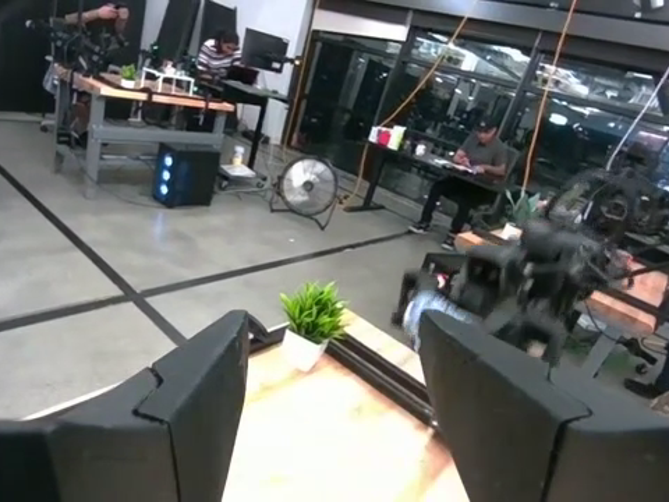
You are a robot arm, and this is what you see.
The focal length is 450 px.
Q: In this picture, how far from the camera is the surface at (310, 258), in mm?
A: approx. 4009 mm
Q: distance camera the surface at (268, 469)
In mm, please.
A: approx. 620 mm
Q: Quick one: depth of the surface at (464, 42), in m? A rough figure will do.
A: approx. 4.99 m
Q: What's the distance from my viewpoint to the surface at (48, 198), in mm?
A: approx. 3519 mm
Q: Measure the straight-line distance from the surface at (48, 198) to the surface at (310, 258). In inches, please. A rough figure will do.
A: approx. 89 in
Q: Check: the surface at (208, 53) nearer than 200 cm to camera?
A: nope
